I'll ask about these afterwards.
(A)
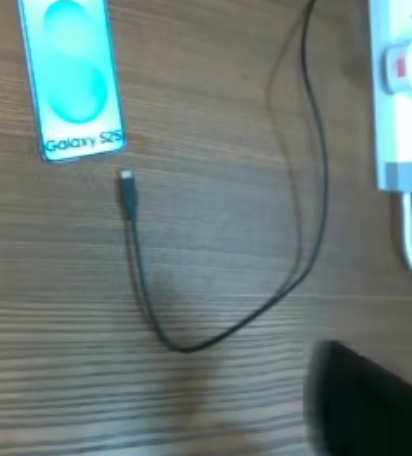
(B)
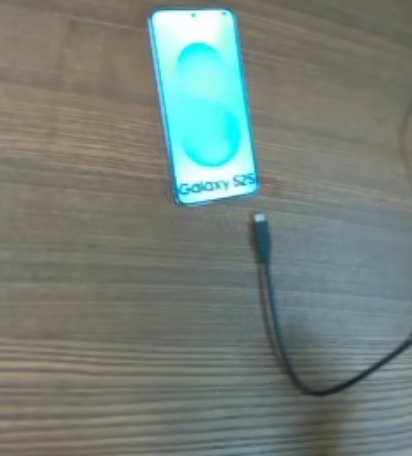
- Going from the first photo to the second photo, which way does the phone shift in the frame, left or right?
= right
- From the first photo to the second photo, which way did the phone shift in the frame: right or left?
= right
